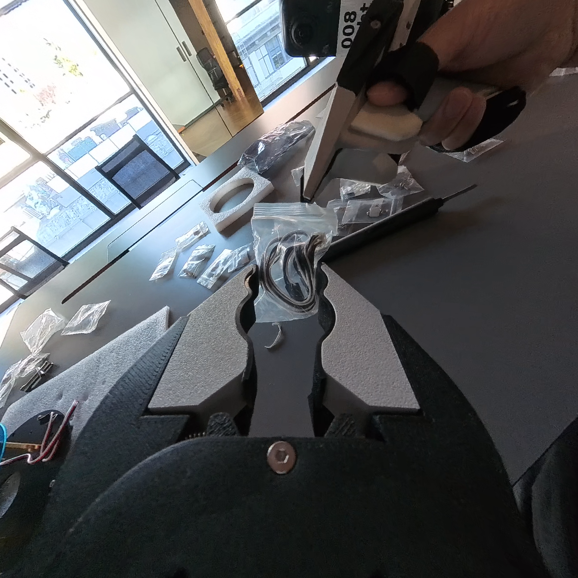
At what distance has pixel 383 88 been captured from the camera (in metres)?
0.147

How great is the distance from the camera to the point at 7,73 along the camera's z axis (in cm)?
213.1

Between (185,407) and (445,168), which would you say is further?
(445,168)

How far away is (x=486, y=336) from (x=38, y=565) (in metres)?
0.216

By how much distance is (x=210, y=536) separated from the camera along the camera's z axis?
41mm

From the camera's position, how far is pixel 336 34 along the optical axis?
0.198 meters

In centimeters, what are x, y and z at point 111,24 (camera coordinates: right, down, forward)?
(-139.0, -207.0, 189.6)

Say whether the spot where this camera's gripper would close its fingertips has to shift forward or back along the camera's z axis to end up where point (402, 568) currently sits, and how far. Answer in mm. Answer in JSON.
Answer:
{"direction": "back", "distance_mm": 115}

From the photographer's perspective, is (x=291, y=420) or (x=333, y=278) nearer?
(x=333, y=278)

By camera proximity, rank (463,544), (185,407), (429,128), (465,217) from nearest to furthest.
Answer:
(463,544), (185,407), (429,128), (465,217)

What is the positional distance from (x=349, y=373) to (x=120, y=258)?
23.14 inches

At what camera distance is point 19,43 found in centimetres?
208.8

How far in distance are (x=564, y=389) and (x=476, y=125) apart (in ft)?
0.563

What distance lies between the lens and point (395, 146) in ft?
0.500

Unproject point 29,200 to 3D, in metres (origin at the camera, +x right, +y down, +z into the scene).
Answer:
(-2.787, -0.951, 2.609)

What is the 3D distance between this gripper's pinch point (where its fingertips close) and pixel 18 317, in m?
0.727

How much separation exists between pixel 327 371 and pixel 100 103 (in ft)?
12.167

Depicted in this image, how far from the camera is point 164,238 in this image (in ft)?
1.526

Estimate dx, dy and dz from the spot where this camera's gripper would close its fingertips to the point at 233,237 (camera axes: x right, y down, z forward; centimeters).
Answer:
(-8.2, -6.3, 21.2)

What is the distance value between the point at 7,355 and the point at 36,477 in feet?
1.163

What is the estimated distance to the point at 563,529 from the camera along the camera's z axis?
0.362 ft

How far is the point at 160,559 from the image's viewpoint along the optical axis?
0.038m

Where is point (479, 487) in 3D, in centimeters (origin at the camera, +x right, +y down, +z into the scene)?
(3.8, 4.0, 4.9)

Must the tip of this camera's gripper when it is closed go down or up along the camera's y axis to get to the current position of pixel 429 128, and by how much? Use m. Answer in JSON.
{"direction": "up", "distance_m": 0.099}

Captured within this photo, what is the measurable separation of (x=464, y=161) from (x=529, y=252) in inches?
5.32

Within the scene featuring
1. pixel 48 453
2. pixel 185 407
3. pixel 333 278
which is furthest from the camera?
pixel 48 453

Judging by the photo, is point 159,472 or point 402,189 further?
point 402,189
